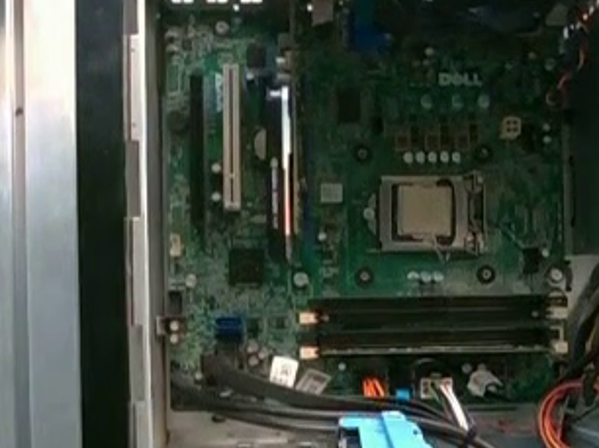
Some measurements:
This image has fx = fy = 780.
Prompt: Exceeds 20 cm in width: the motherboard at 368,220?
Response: yes

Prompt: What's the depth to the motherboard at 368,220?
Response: 469 mm

